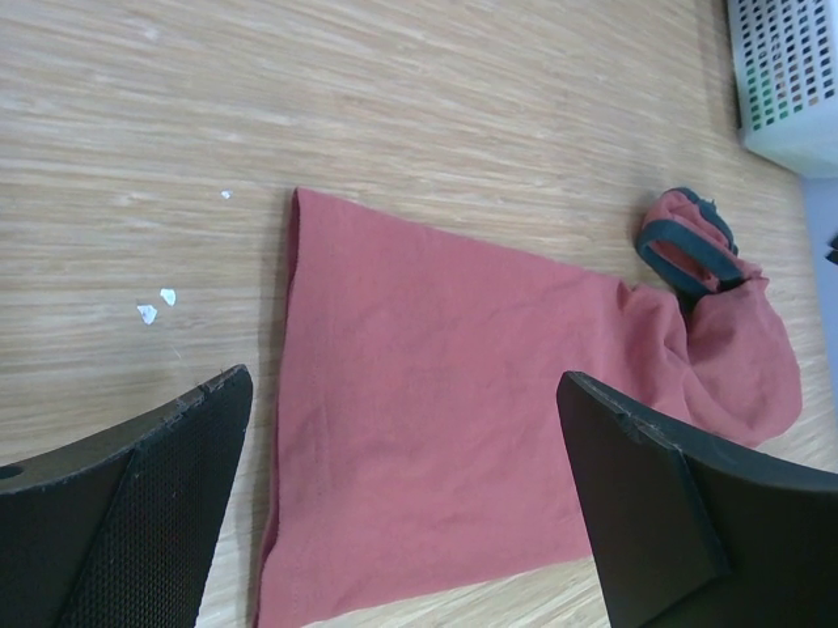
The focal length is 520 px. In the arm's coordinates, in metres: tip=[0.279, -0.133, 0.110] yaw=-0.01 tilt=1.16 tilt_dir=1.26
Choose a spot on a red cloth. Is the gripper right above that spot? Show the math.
Red cloth: pixel (423, 480)
Spot straight below the gripper: (291, 391)
Gap right in the picture ≈ 0.078 m
Gap up in the picture ≈ -0.043 m
Picture right, in the arm's axes = (cos(yaw), sin(yaw)) = (cos(-0.01), sin(-0.01)) = (1.000, -0.010)
Picture up, in the arm's axes = (-sin(yaw), cos(yaw)) = (0.010, 1.000)
Move = gap right × picture right + gap up × picture up = 0.078 × (1.000, -0.010) + (-0.043) × (0.010, 1.000) = (0.078, -0.044) m
Target = tip + move = (0.279, -0.133) + (0.078, -0.044) = (0.357, -0.177) m
Distance to move = √(0.078² + (-0.044)²) = 0.090 m
Lined up (within 0.02 m)? 0.090 ≥ 0.02, so no
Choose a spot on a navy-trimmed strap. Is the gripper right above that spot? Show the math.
Navy-trimmed strap: pixel (671, 232)
Spot straight below the gripper: (291, 391)
Gap right in the picture ≈ 0.286 m
Gap up in the picture ≈ 0.127 m
Picture right, in the arm's axes = (cos(yaw), sin(yaw)) = (cos(-0.01), sin(-0.01)) = (1.000, -0.010)
Picture up, in the arm's axes = (-sin(yaw), cos(yaw)) = (0.010, 1.000)
Move = gap right × picture right + gap up × picture up = 0.286 × (1.000, -0.010) + 0.127 × (0.010, 1.000) = (0.287, 0.124) m
Target = tip + move = (0.279, -0.133) + (0.287, 0.124) = (0.566, -0.009) m
Distance to move = √(0.287² + 0.124²) = 0.313 m
Lined up (within 0.02 m)? 0.313 ≥ 0.02, so no
